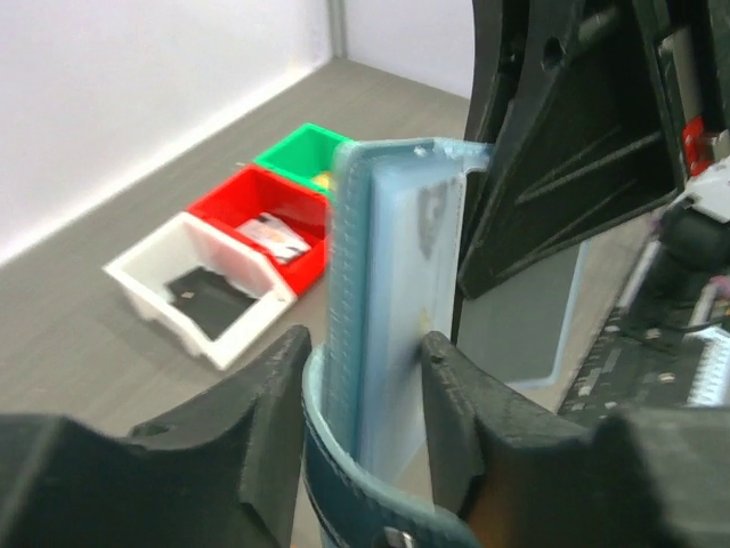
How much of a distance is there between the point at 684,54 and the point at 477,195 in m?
0.071

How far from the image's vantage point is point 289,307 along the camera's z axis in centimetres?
61.4

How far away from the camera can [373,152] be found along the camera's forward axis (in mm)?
120

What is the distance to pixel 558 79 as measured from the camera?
13.9 cm

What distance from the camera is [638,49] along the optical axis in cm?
13.7

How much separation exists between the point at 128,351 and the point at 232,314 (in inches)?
4.97

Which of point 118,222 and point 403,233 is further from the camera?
point 118,222

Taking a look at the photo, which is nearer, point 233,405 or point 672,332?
point 233,405

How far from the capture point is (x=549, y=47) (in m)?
0.141

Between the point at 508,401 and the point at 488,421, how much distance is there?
0.012 metres

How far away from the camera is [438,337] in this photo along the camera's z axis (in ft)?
0.436

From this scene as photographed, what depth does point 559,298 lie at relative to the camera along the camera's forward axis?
185 mm

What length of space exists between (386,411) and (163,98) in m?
0.813

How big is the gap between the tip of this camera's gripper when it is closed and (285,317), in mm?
466

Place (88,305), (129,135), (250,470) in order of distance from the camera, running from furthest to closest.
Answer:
(129,135) → (88,305) → (250,470)

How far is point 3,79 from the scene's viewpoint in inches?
24.20

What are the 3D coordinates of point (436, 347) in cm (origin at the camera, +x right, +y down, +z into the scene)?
(1.8, 1.8, 12.4)

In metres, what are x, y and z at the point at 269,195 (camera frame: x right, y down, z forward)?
(-0.134, -0.110, 0.696)

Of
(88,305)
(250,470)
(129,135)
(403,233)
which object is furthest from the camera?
(129,135)

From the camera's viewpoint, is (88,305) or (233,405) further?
(88,305)

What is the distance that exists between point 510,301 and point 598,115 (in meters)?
0.069

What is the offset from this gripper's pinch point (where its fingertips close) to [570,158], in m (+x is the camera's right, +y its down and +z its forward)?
(0.068, -0.056, 0.010)

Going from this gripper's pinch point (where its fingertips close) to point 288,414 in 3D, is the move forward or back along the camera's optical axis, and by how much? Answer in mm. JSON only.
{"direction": "back", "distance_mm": 44}

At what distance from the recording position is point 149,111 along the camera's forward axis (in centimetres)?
79.1

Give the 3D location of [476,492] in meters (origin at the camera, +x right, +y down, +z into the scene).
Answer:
(0.016, 0.031, 0.070)

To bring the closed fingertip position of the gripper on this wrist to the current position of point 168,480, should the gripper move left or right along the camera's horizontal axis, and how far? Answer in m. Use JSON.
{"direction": "left", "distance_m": 0.018}

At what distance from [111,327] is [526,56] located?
0.598 meters
